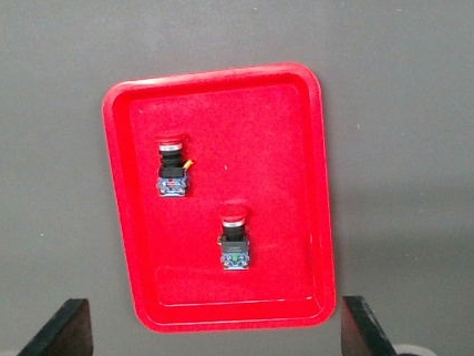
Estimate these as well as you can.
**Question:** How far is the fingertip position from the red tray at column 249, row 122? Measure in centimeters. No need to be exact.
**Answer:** 39

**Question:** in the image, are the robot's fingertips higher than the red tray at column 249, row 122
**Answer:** no

